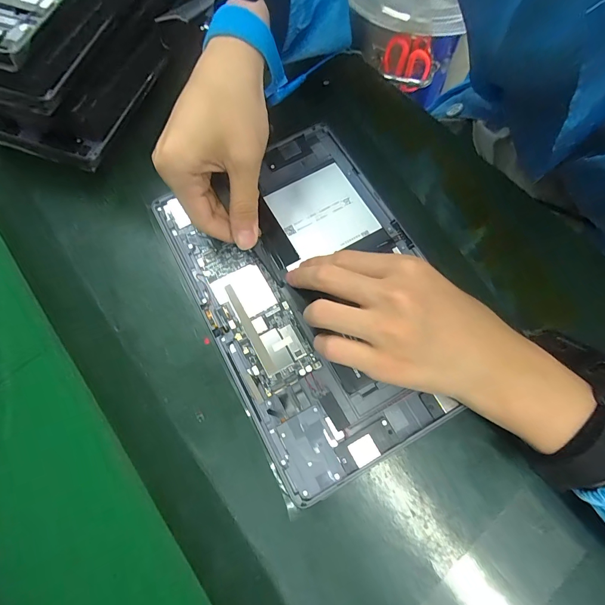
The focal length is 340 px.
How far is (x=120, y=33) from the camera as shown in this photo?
282 mm

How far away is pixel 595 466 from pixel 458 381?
0.276ft

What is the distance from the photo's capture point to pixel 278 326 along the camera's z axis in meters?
0.248

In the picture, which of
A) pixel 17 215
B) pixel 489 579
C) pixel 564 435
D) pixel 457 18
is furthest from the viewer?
pixel 457 18

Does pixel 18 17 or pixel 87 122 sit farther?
pixel 87 122

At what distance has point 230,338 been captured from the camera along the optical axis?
247 mm

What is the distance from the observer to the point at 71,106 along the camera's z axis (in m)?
0.274

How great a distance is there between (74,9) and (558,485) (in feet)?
1.465

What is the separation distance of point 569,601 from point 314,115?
0.457 meters

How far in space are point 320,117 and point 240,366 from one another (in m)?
0.298

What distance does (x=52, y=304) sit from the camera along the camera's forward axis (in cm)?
29.2

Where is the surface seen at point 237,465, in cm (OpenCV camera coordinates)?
(-4.8, 11.9, 24.8)

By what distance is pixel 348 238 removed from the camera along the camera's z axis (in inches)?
10.53

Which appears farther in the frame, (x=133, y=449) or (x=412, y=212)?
(x=412, y=212)

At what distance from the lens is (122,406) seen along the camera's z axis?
0.260m

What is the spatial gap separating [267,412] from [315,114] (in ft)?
1.062

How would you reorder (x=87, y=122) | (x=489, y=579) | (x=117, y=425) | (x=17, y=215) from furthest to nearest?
(x=17, y=215) → (x=87, y=122) → (x=117, y=425) → (x=489, y=579)

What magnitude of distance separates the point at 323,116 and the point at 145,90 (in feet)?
0.600

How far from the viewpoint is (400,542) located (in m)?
0.229

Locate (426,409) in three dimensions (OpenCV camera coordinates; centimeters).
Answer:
(8.3, 7.1, 22.6)

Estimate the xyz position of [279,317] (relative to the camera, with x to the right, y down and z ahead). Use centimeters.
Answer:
(-1.7, 1.1, 25.0)

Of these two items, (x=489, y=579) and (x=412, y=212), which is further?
(x=412, y=212)

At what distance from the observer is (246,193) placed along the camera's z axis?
231 millimetres
